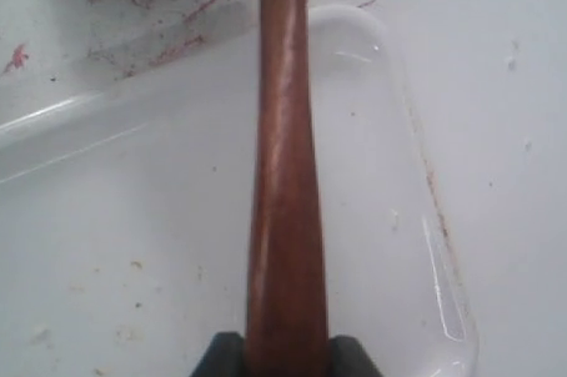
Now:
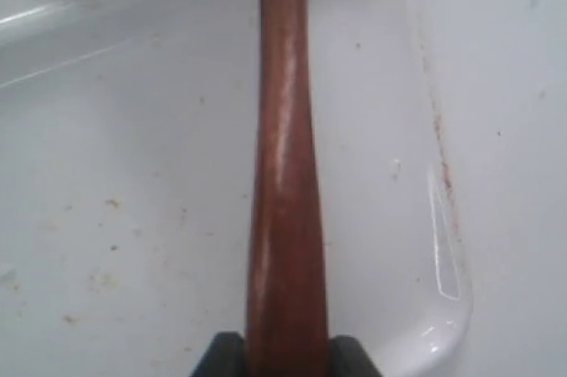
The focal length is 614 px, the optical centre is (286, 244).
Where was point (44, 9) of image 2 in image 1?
[74, 100]
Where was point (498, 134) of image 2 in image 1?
[490, 184]
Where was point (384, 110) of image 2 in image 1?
[380, 168]
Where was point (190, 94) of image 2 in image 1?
[202, 164]
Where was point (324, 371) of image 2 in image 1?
on the gripper
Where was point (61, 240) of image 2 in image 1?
[91, 300]
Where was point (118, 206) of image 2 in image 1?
[140, 267]
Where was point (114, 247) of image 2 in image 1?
[138, 304]
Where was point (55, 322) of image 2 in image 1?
[86, 376]
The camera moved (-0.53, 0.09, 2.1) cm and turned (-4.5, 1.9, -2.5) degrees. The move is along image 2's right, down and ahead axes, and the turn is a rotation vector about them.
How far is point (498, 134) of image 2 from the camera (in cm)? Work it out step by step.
Match in image 1: (490, 184)
Lens distortion: small
With the camera's turn undone = (490, 184) rotated by (4.5, -1.9, 2.5) degrees = (473, 144)
Shift in x = 473 − 498 = -25 px
Pixels from centre = 473 − 286 = 187 px
Depth = (focal length × move right − pixels from centre × move ahead) / shift = (614 × (-0.53) − 187 × 2.1) / (-25) = (-325.42 − 392.7) / (-25) = -718.12 / (-25) = 28.7 cm
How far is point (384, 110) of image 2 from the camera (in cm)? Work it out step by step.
Match in image 1: (380, 168)
Lens distortion: small
With the camera's turn undone = (380, 168) rotated by (4.5, -1.9, 2.5) degrees = (365, 123)
Shift in x = 365 − 384 = -19 px
Pixels from centre = 365 − 286 = 79 px
Depth = (focal length × move right − pixels from centre × move ahead) / shift = (614 × (-0.53) − 79 × 2.1) / (-19) = (-325.42 − 165.9) / (-19) = -491.32 / (-19) = 25.9 cm
